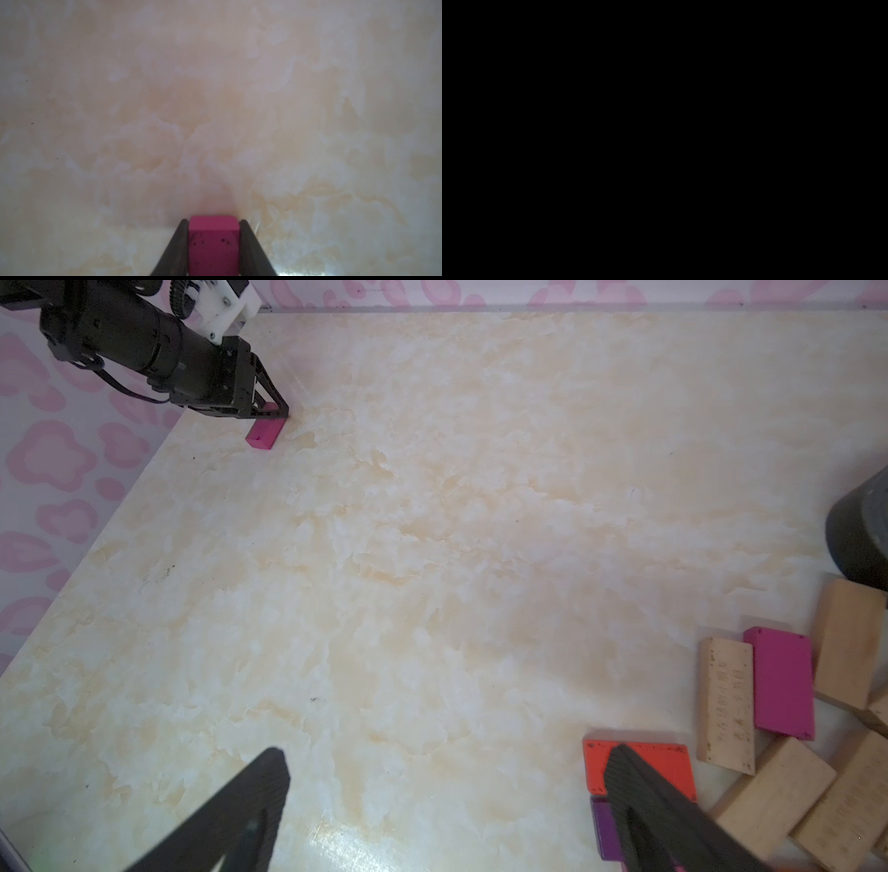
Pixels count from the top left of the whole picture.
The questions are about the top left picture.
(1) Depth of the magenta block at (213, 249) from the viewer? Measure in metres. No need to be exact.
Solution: 0.08 metres from the camera.
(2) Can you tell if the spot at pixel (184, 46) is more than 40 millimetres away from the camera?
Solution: yes
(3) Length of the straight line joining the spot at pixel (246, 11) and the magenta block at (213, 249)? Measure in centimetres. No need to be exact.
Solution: Looks like 13 centimetres.
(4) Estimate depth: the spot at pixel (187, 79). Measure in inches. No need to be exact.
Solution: The camera is 4 inches from the spot at pixel (187, 79).
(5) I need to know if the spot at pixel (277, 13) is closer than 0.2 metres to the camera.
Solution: yes
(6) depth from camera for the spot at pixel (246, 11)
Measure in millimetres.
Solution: The depth is 97 millimetres.
